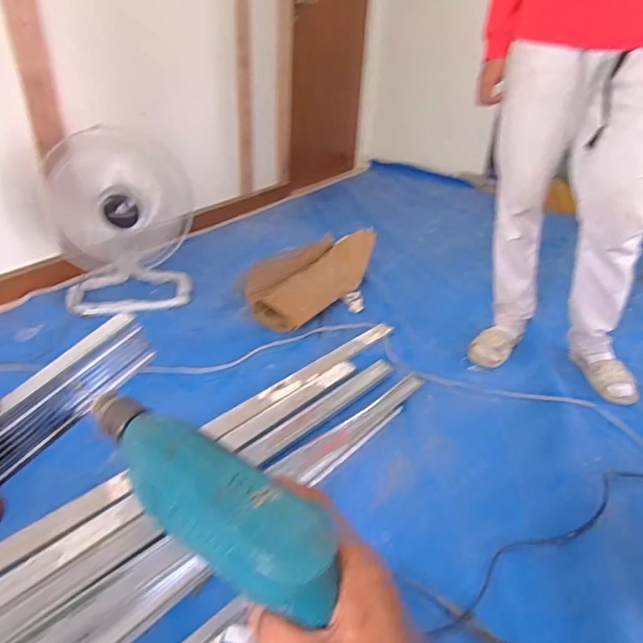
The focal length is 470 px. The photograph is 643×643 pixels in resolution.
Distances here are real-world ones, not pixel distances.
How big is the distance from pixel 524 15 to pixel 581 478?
1.026 metres

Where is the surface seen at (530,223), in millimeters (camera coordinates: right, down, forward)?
(572, -267, 1293)

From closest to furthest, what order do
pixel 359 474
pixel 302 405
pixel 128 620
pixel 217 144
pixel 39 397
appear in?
1. pixel 39 397
2. pixel 128 620
3. pixel 359 474
4. pixel 302 405
5. pixel 217 144

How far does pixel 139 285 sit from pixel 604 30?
146.5cm

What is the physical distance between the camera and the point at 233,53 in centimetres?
200.0

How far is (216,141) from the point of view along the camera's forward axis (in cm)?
205.9

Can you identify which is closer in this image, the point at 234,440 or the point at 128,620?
the point at 128,620

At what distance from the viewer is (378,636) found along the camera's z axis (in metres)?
0.264

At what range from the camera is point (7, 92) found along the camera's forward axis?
1.556m

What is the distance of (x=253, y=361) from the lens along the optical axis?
1.392m

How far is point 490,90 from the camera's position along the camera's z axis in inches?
45.07

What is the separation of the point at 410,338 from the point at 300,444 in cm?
54.0

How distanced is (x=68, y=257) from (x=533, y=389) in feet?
4.609

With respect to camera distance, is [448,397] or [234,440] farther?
[448,397]

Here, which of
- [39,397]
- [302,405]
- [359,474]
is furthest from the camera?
[302,405]

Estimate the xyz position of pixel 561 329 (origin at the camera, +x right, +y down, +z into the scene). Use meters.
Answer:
(0.792, 0.026, 1.561)

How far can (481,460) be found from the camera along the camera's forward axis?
1.051 m

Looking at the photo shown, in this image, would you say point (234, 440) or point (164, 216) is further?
point (164, 216)

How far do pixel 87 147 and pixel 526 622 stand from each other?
158.7cm

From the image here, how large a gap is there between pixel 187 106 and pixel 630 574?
2.000 metres

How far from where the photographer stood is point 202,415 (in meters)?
1.338

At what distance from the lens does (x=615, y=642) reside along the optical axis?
0.736 m

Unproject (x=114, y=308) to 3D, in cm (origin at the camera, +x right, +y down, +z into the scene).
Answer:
(-65.3, -4.2, 149.4)
